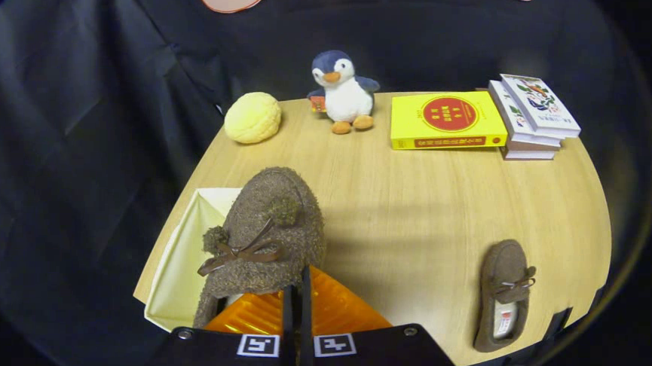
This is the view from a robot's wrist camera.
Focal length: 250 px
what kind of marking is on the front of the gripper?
black and white square tags
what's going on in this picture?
a gripper with orange fingers is holding a fuzzy brown shoe by a pale bin on a wooden table, with another shoe, some books and soft toys around it.
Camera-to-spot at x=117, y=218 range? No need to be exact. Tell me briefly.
Roughly 27 in from the viewpoint.
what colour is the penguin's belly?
the penguin's belly is white.
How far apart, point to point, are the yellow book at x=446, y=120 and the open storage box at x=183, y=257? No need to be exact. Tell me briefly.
Roughly 24 in.
